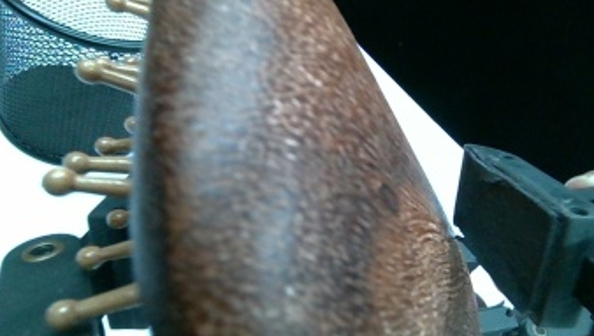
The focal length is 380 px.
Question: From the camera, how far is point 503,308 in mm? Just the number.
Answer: 143

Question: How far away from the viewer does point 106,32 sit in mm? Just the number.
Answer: 235

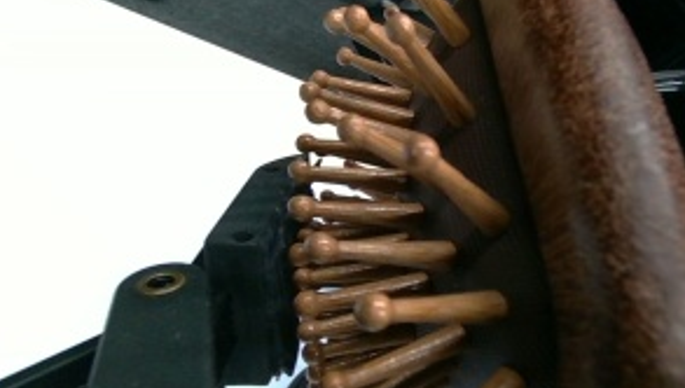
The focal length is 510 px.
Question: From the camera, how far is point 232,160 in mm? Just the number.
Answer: 282

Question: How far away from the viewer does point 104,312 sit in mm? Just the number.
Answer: 209

